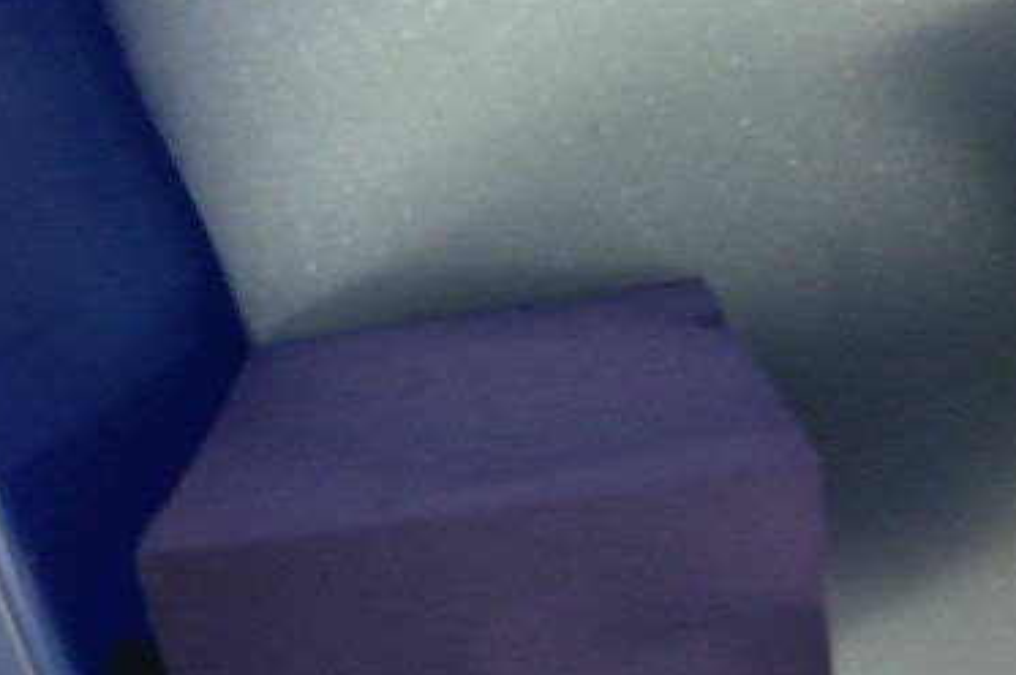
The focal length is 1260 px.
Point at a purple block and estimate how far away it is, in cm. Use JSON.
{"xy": [486, 608], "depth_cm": 12.1}
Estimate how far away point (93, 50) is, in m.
0.162
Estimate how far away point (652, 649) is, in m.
0.122
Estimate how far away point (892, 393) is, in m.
0.174
